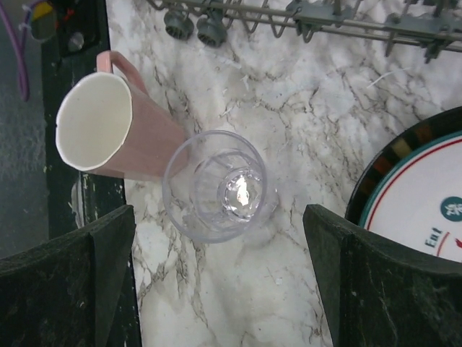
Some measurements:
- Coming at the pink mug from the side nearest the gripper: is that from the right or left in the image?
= right
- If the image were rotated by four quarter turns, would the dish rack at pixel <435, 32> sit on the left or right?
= right
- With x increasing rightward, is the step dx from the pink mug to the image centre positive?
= yes
